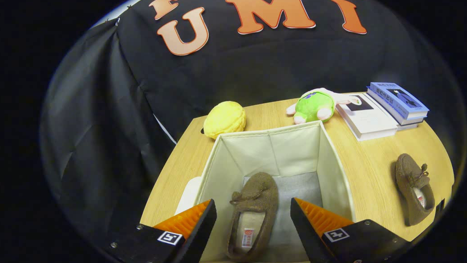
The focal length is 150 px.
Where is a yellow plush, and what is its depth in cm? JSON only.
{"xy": [225, 121], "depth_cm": 45.8}
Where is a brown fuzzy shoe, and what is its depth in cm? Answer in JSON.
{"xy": [255, 202], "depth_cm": 27.3}
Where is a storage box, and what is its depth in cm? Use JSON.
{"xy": [287, 151], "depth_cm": 27.1}
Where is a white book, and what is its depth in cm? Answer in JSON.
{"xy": [368, 120], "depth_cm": 35.5}
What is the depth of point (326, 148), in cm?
20.7
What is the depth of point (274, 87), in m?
0.69
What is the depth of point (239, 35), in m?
0.49
